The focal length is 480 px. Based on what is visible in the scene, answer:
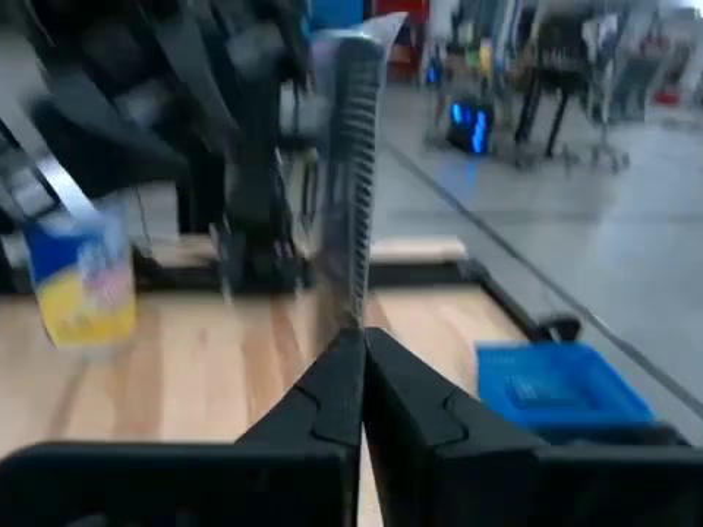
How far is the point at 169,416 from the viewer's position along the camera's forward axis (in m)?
0.477

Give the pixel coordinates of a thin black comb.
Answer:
(353, 176)

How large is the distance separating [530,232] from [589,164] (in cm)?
212.4

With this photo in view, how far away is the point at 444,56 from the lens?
5281 mm

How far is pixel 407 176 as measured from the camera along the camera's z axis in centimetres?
411.4

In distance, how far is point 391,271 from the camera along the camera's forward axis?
2.589ft

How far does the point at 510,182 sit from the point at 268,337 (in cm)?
399.1

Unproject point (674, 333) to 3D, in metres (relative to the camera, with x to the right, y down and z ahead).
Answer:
(1.598, 0.346, 2.470)

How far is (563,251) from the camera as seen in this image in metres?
3.163

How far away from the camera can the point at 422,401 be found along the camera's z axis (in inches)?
2.75

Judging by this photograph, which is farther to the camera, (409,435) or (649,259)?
(649,259)

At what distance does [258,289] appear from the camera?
2.284ft

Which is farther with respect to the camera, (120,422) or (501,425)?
(120,422)

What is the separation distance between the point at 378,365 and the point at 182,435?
43.8 cm

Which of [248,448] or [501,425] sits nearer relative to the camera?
[248,448]

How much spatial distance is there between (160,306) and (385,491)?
61.9 centimetres

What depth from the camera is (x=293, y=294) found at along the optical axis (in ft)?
2.331

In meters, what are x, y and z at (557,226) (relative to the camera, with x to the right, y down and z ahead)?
(1.457, -0.266, 3.498)
